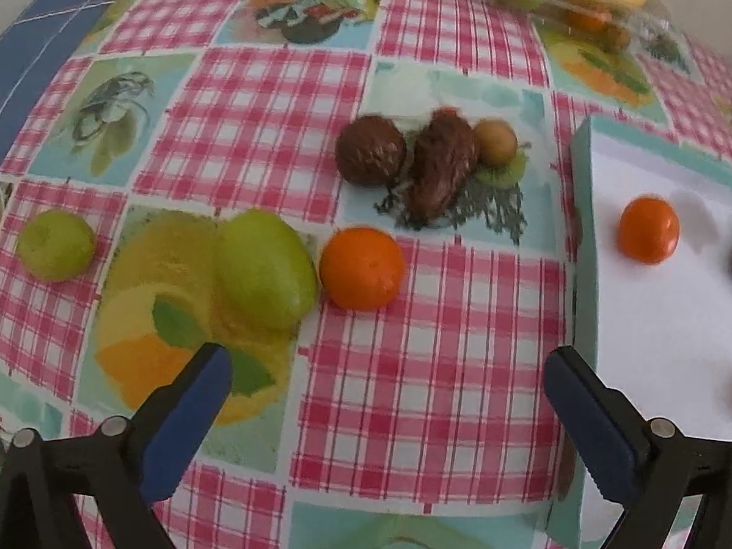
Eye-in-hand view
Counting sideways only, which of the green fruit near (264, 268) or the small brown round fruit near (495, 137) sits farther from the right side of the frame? the green fruit
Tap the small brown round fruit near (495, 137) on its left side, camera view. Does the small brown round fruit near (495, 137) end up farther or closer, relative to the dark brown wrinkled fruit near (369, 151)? farther
